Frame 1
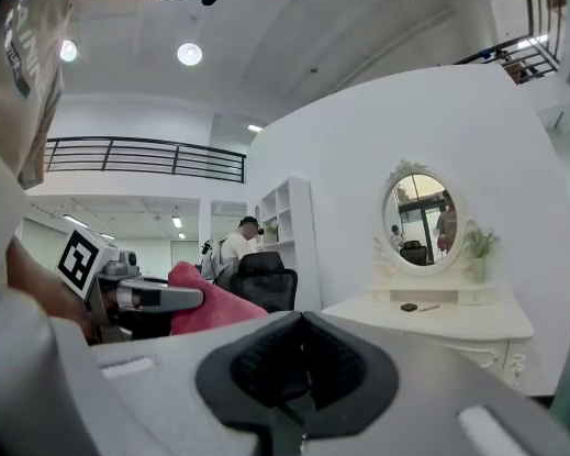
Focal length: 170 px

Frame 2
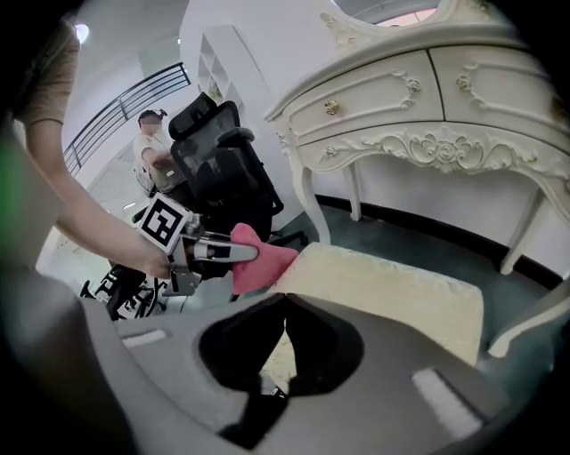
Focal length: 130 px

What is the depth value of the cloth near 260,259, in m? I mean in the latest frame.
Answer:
~0.25 m
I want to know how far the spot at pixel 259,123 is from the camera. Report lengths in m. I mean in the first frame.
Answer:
~4.12 m
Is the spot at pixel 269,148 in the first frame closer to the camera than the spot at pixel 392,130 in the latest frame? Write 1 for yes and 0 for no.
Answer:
0
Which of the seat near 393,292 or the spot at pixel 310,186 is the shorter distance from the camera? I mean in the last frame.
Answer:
the seat near 393,292
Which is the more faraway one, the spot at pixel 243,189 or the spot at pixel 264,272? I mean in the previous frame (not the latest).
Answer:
the spot at pixel 243,189
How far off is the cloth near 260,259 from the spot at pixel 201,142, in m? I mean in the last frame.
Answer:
~0.87 m
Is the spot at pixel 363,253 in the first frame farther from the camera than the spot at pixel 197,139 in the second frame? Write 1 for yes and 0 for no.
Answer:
1
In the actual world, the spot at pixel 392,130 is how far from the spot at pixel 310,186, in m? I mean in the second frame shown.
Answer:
~0.38 m
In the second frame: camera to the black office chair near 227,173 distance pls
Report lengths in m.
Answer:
~0.70 m
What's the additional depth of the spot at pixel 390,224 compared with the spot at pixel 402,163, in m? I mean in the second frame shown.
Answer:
~0.23 m
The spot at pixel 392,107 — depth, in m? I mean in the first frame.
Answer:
~0.95 m
